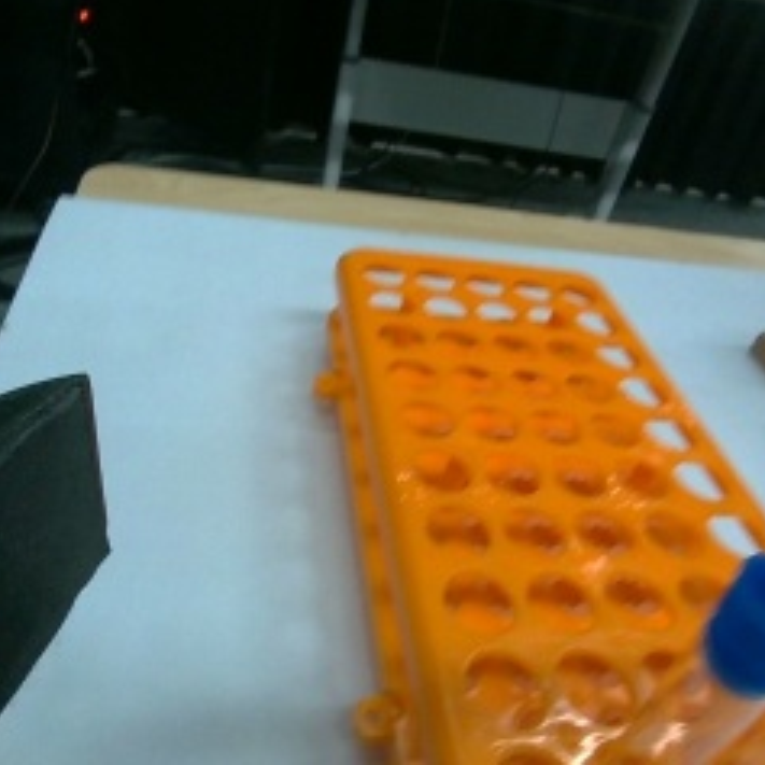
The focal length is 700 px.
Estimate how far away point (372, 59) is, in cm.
164.8
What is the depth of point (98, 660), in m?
0.195
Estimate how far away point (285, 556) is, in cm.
23.3
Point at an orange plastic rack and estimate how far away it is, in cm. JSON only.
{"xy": [553, 501], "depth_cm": 20.7}
